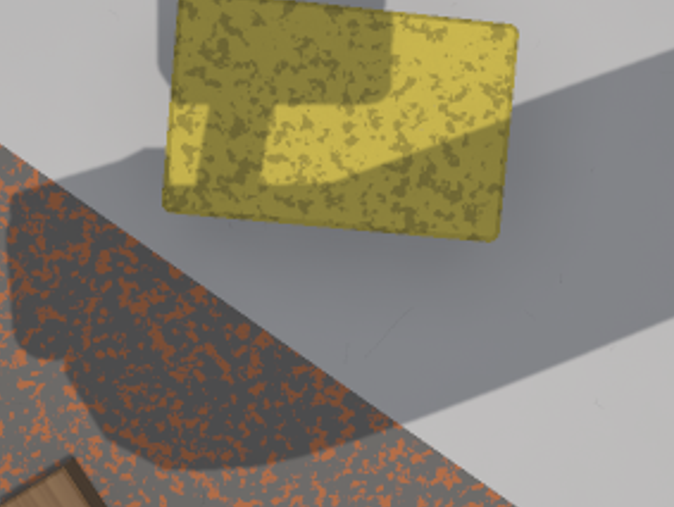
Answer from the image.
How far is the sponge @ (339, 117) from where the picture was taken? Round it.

32 cm.

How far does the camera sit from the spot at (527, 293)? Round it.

35 cm.

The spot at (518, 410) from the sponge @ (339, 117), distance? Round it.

12 cm.

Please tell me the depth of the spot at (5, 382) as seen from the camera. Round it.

35 cm.

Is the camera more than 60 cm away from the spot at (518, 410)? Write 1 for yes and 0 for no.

0

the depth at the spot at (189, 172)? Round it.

32 cm.

